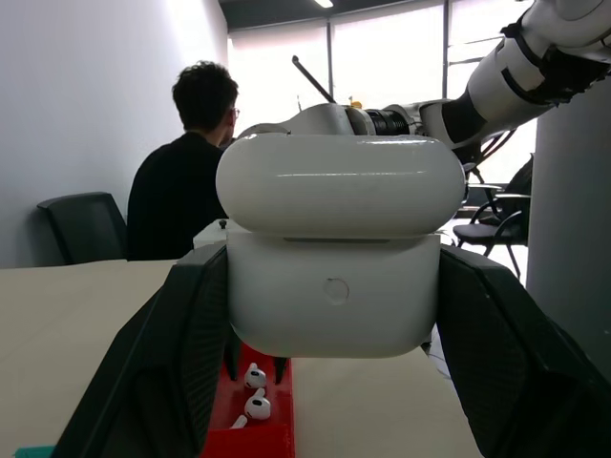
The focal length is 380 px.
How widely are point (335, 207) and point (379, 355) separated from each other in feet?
0.124

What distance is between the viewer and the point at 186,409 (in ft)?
0.212

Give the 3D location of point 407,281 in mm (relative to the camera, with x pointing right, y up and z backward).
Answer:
(23, -11, -84)

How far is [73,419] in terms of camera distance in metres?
0.055

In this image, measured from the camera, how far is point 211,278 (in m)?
0.080

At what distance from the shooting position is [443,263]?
89mm

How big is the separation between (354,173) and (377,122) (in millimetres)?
266

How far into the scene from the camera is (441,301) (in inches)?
3.57

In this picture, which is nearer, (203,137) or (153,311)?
(153,311)

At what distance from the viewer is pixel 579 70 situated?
283 mm

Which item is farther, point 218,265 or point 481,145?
point 481,145

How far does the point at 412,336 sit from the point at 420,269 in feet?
0.052

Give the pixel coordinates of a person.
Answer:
(182, 186)

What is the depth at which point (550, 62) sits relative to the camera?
0.287 m

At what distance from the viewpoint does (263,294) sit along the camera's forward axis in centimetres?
8.6

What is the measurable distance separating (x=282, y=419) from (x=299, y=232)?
25.7 cm

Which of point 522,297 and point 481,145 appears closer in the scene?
point 522,297

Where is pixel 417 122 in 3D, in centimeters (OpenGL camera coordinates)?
(10.8, 10.5, -35.8)
